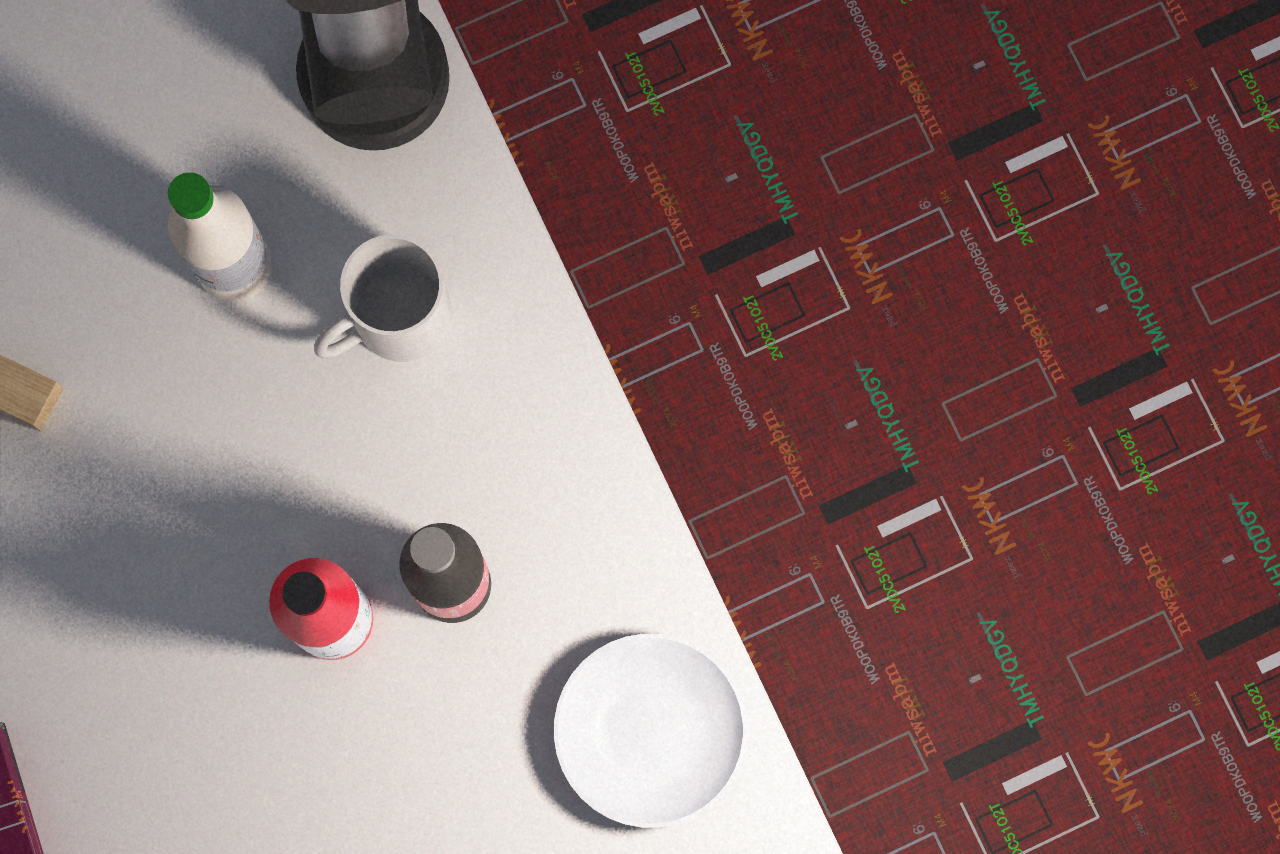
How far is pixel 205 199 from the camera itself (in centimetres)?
197.6

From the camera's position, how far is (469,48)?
9.406 feet

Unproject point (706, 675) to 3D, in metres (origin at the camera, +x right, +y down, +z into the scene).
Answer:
(0.051, 0.189, 2.135)

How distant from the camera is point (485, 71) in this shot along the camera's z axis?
9.394 feet

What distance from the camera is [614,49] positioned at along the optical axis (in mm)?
2868

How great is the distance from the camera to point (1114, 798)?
2746 millimetres

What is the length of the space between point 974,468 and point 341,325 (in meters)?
0.900

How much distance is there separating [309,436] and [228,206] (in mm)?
224

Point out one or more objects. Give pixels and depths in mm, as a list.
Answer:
- mug [391,301]: 2196 mm
- bottle [321,609]: 1988 mm

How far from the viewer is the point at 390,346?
6.992 feet

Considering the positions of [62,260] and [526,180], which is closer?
[62,260]

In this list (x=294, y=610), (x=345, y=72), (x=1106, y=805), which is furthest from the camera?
(x=1106, y=805)

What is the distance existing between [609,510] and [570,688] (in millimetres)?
146

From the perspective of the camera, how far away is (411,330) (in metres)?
2.088

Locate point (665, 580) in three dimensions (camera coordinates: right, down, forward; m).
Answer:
(0.020, 0.119, 2.166)

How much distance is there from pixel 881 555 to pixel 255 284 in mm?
847

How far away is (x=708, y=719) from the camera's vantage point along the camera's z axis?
7.024 feet

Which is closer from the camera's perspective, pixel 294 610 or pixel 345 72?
pixel 294 610
